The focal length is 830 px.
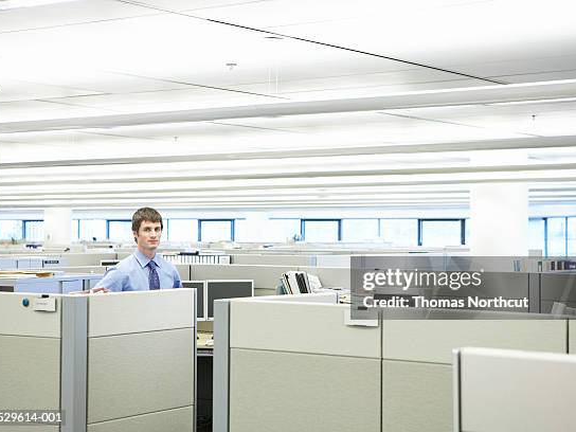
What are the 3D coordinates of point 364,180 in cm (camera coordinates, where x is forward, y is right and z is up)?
(1151, 107, 49)

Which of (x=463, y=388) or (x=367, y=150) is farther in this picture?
(x=367, y=150)

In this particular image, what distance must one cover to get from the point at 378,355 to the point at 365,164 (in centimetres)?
754

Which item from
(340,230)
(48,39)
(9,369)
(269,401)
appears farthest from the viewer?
(340,230)

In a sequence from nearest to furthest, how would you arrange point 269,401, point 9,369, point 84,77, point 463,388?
point 463,388 < point 269,401 < point 9,369 < point 84,77

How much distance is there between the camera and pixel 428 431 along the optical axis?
9.31 feet

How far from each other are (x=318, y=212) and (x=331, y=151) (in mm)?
15756

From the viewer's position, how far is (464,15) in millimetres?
4261

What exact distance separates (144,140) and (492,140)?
482 centimetres

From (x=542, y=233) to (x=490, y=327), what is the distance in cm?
1888

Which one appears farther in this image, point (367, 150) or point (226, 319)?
point (367, 150)

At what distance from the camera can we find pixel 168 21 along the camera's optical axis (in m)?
4.37

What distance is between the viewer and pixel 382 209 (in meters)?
20.7

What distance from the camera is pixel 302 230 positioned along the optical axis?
77.9 ft

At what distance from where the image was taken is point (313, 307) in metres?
3.10

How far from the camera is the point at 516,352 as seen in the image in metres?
1.63

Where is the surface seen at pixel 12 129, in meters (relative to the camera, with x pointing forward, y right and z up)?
(5.29, -1.76, 0.55)

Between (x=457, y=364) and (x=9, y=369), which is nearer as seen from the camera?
(x=457, y=364)

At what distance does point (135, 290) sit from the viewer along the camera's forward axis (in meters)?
4.50

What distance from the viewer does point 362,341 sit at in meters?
2.98

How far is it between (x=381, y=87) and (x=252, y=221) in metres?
16.0

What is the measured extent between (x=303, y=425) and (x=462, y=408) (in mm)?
1543

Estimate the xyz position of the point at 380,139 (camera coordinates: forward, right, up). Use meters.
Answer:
(9.23, 1.03, 0.86)
